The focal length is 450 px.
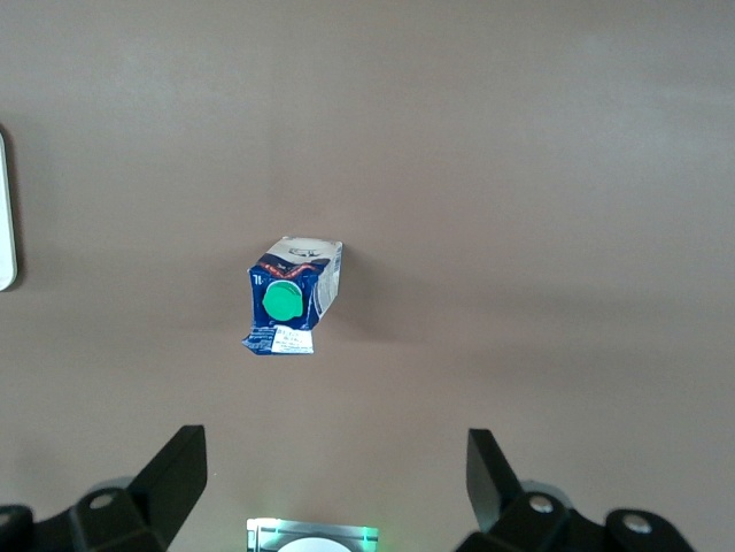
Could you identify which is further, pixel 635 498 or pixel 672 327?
pixel 635 498

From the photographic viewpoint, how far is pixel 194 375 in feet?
1.988

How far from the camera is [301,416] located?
61.9 cm

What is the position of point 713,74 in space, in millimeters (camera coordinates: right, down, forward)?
(397, -235, 510)

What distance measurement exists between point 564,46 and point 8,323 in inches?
30.90

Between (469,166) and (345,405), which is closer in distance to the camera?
(469,166)

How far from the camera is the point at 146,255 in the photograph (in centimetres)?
56.8

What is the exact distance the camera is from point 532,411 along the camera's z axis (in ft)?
2.009

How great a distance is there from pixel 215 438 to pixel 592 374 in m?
0.531

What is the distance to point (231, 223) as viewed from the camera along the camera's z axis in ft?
1.827

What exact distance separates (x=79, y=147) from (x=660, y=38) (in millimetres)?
696

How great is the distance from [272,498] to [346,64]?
0.599 meters

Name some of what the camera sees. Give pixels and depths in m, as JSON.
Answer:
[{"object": "milk", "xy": [293, 297], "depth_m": 0.369}]

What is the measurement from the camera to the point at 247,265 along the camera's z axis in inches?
22.40

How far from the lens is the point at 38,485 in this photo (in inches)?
25.62

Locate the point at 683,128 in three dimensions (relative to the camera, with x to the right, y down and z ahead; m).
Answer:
(0.373, -0.178, 0.524)

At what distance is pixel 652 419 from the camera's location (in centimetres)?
61.3
